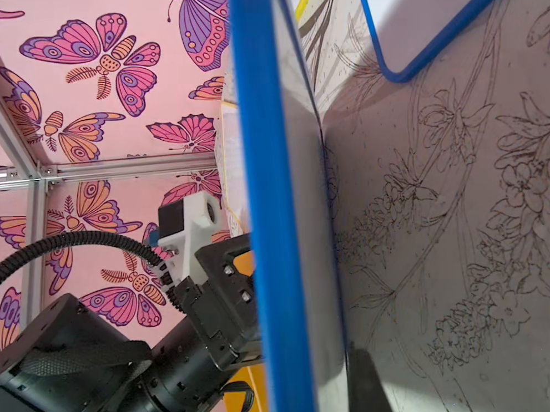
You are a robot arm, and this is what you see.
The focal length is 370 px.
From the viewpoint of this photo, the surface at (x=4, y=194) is 0.904 meters away.
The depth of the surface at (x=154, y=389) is 0.292 meters.
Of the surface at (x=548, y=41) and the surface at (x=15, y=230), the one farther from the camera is the surface at (x=15, y=230).
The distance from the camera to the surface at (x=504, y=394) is 0.179 meters.
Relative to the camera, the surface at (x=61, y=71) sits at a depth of 0.692 meters.
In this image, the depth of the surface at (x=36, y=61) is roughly 0.668 meters.
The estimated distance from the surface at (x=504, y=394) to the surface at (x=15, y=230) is 0.954 meters.
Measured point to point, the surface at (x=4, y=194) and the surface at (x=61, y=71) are 0.354 meters apart.
